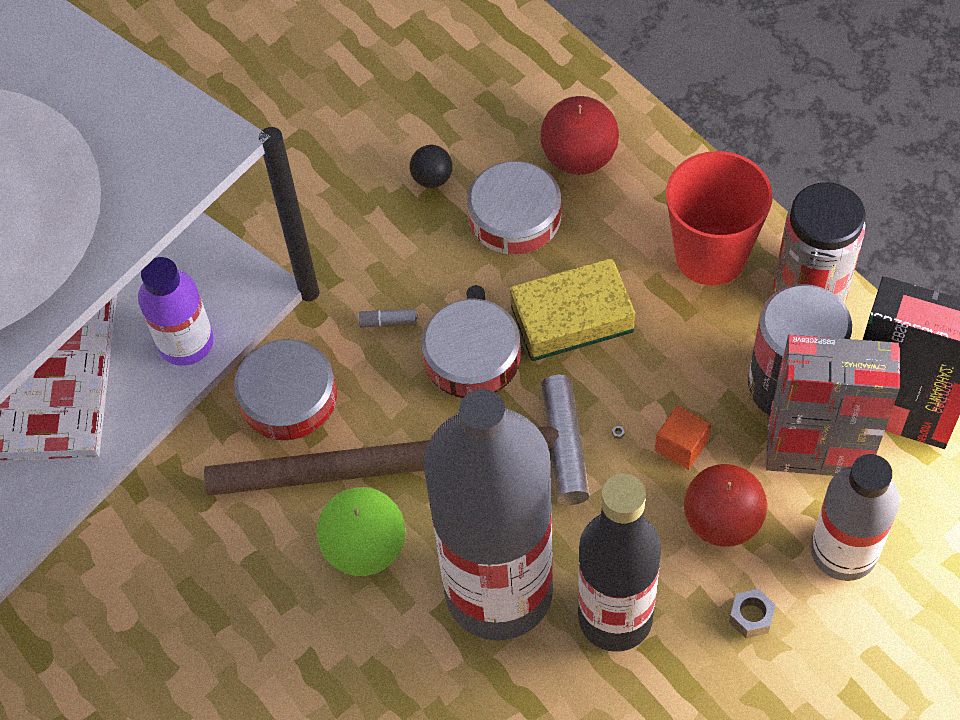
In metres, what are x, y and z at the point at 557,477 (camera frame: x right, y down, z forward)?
(0.064, 0.097, 1.405)

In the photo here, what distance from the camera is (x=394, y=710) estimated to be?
133.4 centimetres

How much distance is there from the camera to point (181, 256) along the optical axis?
154.0 cm

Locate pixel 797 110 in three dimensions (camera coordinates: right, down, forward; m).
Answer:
(0.458, -0.360, 2.449)

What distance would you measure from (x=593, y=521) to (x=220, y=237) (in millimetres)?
503

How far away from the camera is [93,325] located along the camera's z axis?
4.887 ft

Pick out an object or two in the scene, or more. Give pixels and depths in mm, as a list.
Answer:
- can [471, 347]: 1453 mm
- bottle [174, 313]: 1414 mm

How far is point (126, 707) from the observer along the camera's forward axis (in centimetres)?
134.5

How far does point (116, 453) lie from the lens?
1443mm

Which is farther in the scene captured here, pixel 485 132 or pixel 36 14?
pixel 485 132

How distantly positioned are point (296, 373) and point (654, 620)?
0.366 m

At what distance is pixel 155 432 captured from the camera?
57.15 inches

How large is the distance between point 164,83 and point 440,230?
310 millimetres

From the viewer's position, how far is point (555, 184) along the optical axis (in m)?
1.535

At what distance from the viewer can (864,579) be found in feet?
4.495

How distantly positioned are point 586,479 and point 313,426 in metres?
0.237

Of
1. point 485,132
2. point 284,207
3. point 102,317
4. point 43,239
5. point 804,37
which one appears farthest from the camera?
point 804,37
